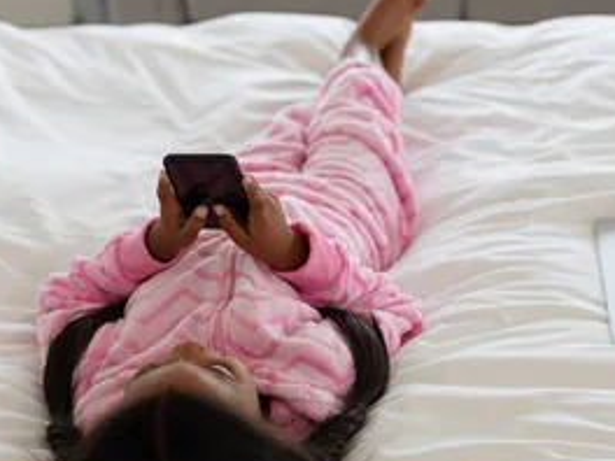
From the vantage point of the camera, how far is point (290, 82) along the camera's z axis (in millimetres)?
2624

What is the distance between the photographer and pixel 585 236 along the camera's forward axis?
2111mm

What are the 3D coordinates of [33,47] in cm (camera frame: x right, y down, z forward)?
(-41, -27, 273)

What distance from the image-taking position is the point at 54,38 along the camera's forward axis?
2779 millimetres

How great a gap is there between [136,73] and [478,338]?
3.18 ft

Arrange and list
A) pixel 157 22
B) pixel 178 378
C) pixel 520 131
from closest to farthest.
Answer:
pixel 178 378 < pixel 520 131 < pixel 157 22

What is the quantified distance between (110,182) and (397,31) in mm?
560

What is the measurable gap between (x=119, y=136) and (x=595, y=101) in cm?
65

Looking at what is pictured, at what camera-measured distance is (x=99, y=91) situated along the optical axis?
2.62 meters

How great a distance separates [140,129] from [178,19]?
148 centimetres

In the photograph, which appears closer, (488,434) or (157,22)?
(488,434)

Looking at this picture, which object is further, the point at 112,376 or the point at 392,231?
the point at 392,231

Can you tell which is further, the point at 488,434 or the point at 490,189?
the point at 490,189

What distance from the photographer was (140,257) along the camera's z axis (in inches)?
77.9

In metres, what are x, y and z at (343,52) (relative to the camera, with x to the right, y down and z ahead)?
(0.05, -0.26, 2.63)

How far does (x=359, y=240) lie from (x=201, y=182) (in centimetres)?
26

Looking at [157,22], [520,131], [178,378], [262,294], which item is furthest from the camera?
[157,22]

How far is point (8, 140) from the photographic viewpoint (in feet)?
8.03

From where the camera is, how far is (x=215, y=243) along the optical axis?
2016mm

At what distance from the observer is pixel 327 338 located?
1.86 m

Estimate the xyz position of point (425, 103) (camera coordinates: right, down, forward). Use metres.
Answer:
(0.16, -0.18, 2.54)

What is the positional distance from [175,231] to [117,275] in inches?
3.7

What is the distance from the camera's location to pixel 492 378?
5.81 ft
